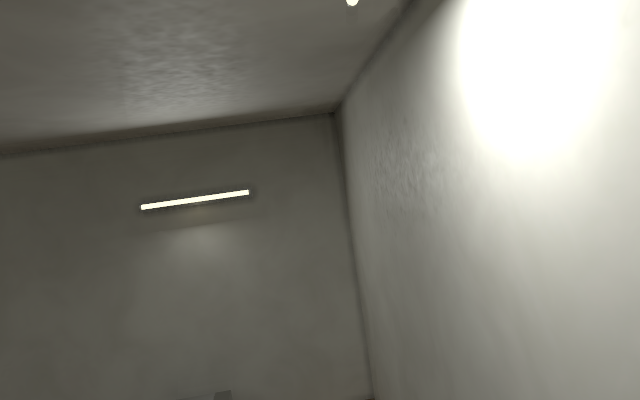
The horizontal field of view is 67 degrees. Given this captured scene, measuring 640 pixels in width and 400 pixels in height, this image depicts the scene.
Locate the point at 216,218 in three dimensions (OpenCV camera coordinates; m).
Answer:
(-0.599, 0.107, 2.817)

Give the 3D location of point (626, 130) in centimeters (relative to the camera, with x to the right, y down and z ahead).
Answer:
(38.1, -8.6, 60.4)

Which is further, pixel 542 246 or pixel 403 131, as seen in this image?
pixel 403 131

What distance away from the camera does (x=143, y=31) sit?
1.224 metres

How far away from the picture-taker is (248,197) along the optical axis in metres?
2.836

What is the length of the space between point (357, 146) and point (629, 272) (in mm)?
1731

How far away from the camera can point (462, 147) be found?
1106 mm

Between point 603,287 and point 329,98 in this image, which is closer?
point 603,287

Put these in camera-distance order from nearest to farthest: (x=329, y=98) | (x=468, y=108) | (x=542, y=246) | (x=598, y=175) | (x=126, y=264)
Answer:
(x=598, y=175) < (x=542, y=246) < (x=468, y=108) < (x=329, y=98) < (x=126, y=264)

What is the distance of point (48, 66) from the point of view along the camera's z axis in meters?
1.380

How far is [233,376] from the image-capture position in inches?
111.25

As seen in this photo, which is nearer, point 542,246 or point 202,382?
point 542,246

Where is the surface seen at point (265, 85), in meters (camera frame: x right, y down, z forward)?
(-0.222, -0.466, 1.982)

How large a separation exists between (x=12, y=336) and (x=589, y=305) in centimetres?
295.0

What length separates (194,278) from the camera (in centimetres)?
280.4

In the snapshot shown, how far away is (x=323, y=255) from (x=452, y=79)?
1895mm

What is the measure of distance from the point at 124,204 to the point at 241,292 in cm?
83.3

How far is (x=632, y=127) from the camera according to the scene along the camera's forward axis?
1.949 ft

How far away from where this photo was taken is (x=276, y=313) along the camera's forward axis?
2.852 metres

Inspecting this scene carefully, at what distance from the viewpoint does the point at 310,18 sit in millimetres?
1302

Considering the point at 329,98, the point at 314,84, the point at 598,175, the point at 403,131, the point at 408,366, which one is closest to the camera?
the point at 598,175

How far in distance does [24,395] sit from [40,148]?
1375mm

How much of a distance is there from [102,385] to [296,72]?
83.18 inches
